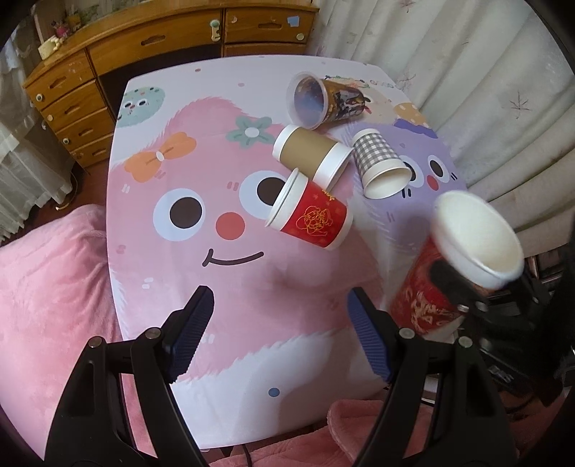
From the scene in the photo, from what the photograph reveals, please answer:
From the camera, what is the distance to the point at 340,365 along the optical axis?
0.749ft

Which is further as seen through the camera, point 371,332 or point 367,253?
point 367,253

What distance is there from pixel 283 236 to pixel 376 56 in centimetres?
65.7

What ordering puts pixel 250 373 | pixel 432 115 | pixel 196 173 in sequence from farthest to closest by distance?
pixel 432 115
pixel 196 173
pixel 250 373

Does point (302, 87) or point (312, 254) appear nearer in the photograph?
point (312, 254)

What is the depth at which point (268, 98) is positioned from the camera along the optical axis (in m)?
0.353

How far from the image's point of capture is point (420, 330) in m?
0.181

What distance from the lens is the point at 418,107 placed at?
457mm

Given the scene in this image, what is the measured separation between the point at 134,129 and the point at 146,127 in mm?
24

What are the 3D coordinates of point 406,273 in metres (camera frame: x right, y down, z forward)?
(0.184, 0.066, 0.285)

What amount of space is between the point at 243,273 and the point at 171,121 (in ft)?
0.891

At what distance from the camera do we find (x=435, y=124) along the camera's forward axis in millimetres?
428

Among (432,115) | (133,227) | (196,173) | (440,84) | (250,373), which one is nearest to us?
(250,373)

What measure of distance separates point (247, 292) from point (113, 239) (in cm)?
19.1

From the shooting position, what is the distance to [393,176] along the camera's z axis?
11.24 inches

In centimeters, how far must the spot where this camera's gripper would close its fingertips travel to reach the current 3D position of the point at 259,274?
12.4

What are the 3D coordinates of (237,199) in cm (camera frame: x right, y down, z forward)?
(-5.6, -3.7, 27.6)

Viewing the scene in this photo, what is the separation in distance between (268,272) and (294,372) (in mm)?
126

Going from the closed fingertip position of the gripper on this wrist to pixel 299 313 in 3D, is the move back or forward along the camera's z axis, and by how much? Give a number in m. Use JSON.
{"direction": "forward", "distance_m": 0.113}

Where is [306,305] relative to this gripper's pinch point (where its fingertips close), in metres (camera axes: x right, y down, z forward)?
(0.029, 0.055, 0.117)

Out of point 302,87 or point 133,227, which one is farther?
point 302,87

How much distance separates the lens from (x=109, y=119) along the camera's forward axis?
2.229 feet

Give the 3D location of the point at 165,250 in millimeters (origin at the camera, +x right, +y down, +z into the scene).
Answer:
(-140, 26, 238)

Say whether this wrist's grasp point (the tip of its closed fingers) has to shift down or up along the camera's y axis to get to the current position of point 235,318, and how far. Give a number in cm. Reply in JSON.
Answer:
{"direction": "down", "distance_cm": 6.5}

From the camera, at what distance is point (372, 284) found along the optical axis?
0.270m

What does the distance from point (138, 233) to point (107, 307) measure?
0.257 m

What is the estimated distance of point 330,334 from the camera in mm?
240
